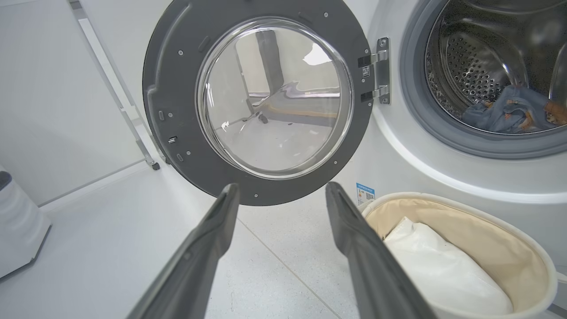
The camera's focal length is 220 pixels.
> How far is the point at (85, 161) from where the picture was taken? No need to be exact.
Around 138 cm.
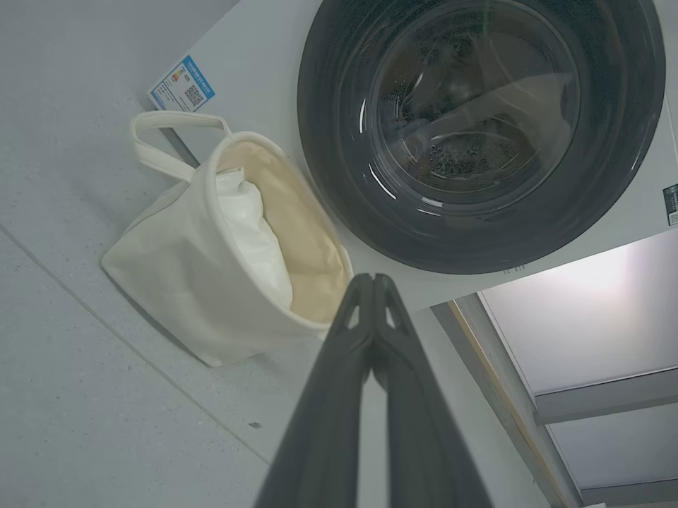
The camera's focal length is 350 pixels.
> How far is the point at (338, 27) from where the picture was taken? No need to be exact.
Around 43 cm.
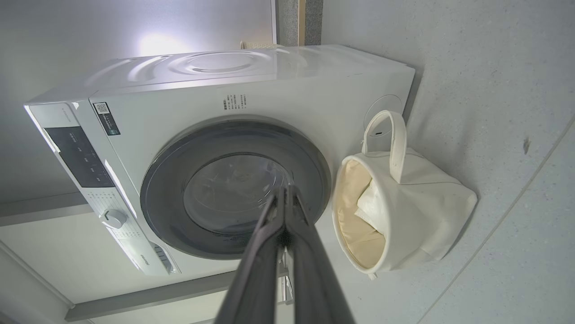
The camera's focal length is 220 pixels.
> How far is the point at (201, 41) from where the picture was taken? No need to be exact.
Around 111 cm.
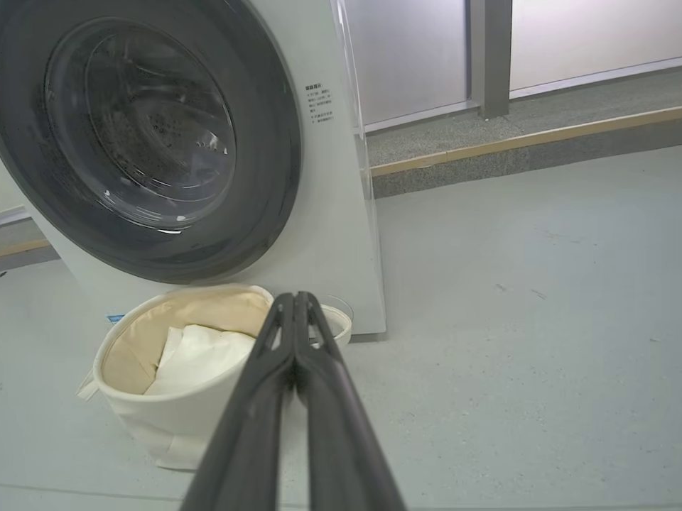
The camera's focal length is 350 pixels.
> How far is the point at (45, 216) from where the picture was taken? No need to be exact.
Around 51 cm.
